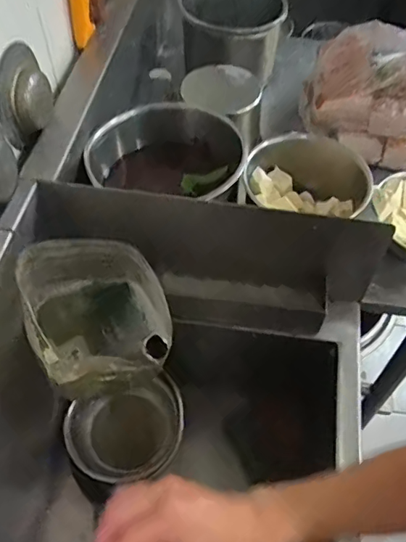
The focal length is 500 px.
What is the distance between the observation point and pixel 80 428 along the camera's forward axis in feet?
2.19

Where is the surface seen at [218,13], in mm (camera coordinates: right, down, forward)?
(27, -426, 864)

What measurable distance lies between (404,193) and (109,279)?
418 mm

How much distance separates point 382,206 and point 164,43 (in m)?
0.59

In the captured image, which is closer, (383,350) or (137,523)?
(137,523)

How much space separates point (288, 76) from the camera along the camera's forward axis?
3.214 ft

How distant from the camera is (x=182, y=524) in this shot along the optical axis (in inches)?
14.50

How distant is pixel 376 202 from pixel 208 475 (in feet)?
1.56

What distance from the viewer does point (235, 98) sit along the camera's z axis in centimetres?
75.9

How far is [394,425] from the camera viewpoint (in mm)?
1461

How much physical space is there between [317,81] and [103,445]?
2.049ft

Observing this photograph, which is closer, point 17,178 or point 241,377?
point 17,178

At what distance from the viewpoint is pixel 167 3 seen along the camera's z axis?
97.1 cm

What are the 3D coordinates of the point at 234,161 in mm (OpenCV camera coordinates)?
(41, -139, 652)

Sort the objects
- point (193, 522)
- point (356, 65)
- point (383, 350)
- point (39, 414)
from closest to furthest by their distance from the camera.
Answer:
1. point (193, 522)
2. point (39, 414)
3. point (356, 65)
4. point (383, 350)

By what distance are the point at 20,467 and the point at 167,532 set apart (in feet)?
1.12

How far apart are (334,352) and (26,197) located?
393 mm

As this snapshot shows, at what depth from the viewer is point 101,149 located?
0.64 meters

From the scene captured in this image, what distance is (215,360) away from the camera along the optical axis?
747 millimetres

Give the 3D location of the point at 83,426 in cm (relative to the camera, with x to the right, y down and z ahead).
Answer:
(-16.2, 21.3, 67.0)

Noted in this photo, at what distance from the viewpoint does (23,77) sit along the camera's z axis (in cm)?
55.8

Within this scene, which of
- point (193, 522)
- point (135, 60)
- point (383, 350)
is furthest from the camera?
point (383, 350)

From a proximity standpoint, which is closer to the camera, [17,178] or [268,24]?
[17,178]
